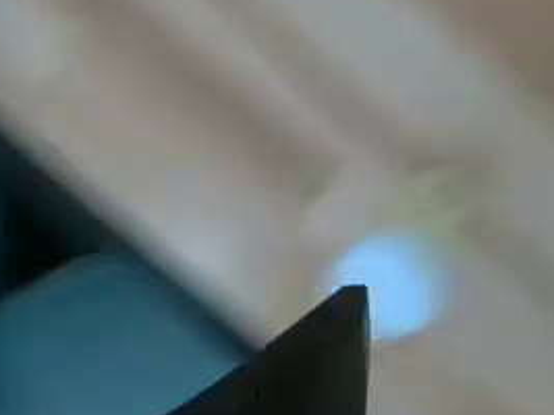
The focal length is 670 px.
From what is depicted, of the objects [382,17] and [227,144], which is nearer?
[382,17]

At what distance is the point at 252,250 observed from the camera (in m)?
0.257

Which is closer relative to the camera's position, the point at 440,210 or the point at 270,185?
the point at 440,210

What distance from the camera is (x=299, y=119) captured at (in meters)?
0.225

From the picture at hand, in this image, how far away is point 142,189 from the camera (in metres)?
0.266

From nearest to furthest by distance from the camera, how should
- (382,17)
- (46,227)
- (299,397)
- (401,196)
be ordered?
(299,397), (382,17), (401,196), (46,227)

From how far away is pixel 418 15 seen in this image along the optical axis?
7.59 inches

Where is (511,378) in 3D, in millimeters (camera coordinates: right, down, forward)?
(84, 62, 232)

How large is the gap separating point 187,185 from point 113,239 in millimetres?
47

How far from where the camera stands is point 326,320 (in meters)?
0.092

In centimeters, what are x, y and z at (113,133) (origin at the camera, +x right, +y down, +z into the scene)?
(-5.8, -2.7, 26.0)

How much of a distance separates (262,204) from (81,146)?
0.243ft

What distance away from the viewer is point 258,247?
255 millimetres

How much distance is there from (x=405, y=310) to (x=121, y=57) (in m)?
0.132

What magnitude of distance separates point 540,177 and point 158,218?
0.144 metres

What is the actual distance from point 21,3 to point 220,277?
0.119 metres

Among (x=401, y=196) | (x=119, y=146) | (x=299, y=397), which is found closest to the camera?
(x=299, y=397)

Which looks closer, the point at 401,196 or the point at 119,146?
the point at 401,196

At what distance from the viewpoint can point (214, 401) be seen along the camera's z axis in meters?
0.070

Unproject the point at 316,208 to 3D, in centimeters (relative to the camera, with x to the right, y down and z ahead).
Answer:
(1.5, 0.0, 23.7)

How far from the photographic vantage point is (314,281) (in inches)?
9.87

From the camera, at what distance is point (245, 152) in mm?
239

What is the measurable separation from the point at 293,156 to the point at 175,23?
0.189ft
